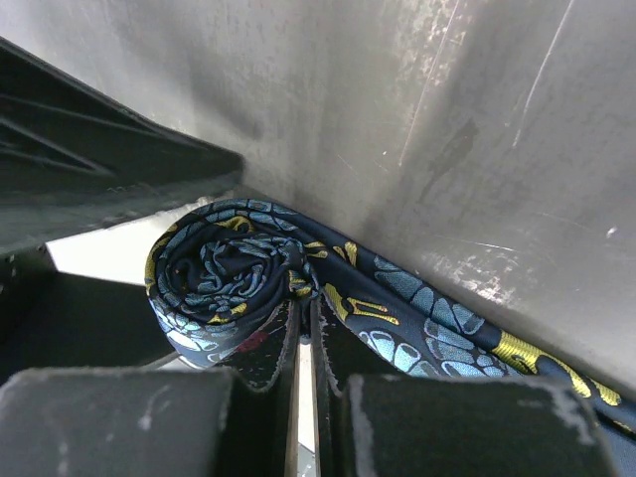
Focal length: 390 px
Q: Give me the range from the camera to the small roll at column 224, row 274. Measure in cm. No need to be exact.
A: 13cm
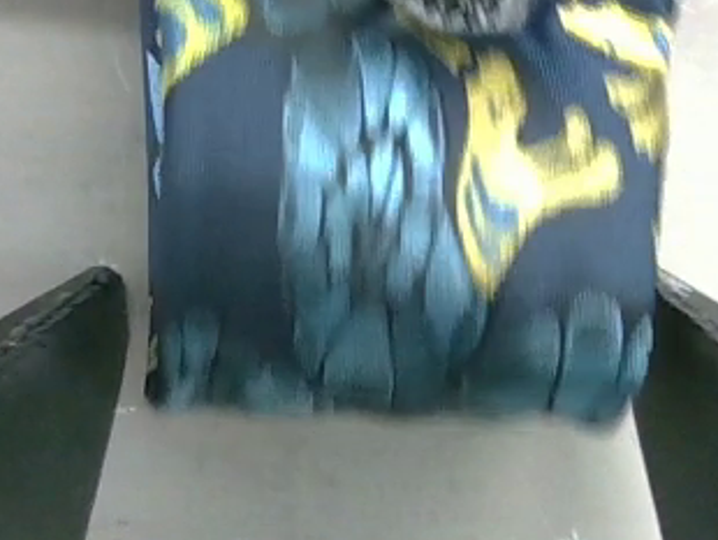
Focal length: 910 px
Q: Give me the range from the camera to the surface at column 191, row 390. Measure in cm. No need to be exact.
A: 11cm
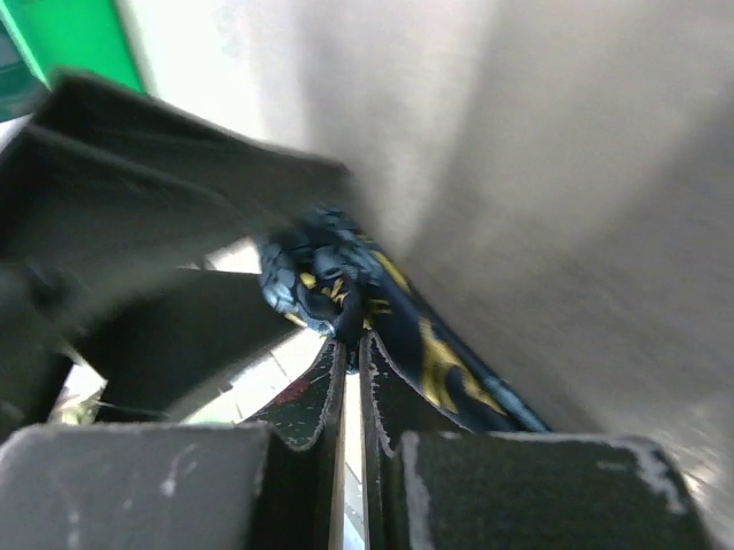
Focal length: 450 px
Q: Give me the range from the camera to the surface at column 473, row 405. Measure in cm. No need to be exact.
A: 12cm
